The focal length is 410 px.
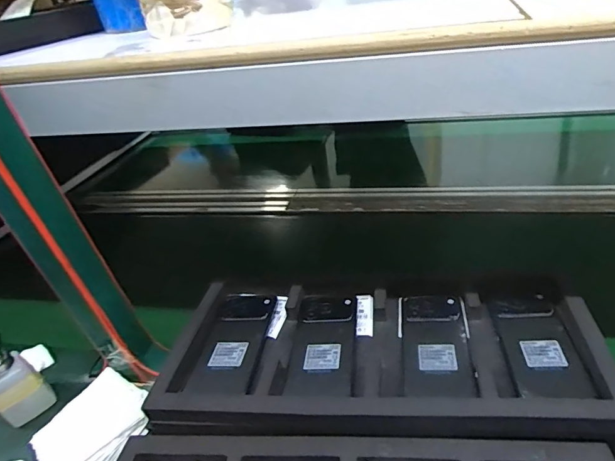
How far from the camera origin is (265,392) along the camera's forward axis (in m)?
0.434

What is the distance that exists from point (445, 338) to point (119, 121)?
0.405m

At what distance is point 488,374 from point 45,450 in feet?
1.706

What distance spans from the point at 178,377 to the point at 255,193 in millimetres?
596

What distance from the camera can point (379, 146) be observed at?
51.72 inches

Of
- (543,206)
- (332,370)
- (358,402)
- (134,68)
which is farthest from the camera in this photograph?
(543,206)

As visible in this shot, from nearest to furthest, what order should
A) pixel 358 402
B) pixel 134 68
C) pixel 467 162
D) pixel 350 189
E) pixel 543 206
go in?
pixel 134 68 → pixel 358 402 → pixel 543 206 → pixel 350 189 → pixel 467 162

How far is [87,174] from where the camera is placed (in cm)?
122.8

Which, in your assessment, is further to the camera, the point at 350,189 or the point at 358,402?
the point at 350,189

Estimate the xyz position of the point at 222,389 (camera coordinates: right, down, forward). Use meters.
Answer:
(-0.090, 0.172, 0.460)

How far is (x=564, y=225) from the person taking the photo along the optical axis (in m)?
0.748

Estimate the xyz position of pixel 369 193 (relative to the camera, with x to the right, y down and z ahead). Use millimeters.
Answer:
(147, -87, 955)

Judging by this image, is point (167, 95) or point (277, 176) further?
point (277, 176)

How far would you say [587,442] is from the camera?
36.6 centimetres

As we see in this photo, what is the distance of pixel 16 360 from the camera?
558mm

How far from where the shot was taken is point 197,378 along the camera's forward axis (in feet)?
1.570

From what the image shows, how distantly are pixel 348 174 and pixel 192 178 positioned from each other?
965 millimetres

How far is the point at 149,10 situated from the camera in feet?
1.426

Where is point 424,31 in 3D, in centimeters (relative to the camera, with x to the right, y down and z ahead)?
(8.4, -14.3, 29.0)

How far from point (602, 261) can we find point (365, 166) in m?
0.772

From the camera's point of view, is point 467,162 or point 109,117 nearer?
point 109,117

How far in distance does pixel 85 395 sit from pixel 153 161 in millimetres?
1036

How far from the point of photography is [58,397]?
1.949ft
